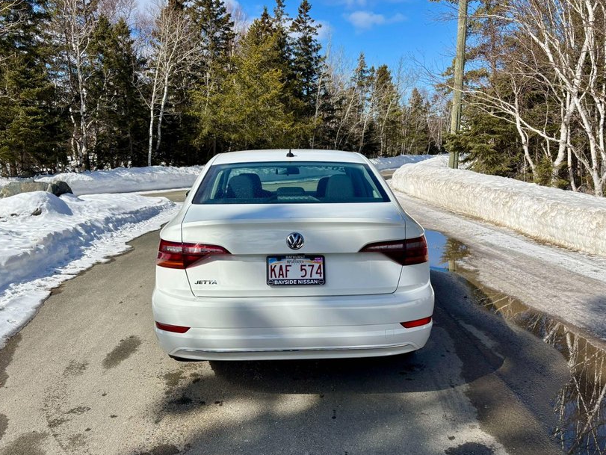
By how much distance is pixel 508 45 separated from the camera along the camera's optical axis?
43.4ft

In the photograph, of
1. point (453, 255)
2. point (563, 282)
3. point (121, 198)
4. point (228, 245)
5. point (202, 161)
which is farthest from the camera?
point (202, 161)

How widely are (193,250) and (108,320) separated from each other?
2.22 metres

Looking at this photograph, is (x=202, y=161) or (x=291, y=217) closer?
(x=291, y=217)

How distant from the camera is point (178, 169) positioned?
96.4 feet

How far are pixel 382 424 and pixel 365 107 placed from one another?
54.9 m

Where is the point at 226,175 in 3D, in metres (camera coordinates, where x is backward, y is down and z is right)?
(-4.01, -0.46, -0.67)

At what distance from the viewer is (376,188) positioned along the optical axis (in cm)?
362

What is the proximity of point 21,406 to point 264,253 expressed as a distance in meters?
1.89

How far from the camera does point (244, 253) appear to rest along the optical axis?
275 centimetres

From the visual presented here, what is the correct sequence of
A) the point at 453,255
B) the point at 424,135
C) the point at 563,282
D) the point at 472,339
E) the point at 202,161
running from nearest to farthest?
the point at 472,339
the point at 563,282
the point at 453,255
the point at 202,161
the point at 424,135

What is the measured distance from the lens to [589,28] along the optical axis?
1018 centimetres

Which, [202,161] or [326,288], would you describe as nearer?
[326,288]

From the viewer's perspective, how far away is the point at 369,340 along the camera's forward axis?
2.78 meters

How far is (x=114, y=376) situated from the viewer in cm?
332

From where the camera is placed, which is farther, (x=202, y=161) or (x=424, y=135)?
(x=424, y=135)

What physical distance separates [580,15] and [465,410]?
10.3 metres

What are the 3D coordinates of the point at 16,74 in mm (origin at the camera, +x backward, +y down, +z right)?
(-22989, -7661, -14360)

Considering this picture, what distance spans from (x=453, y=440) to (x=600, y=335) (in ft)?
7.29

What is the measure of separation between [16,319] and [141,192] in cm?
1810

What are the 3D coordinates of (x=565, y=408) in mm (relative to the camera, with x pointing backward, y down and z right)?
(-2809, 1135, 1647)

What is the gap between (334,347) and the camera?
2.77 m

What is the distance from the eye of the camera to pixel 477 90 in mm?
15546
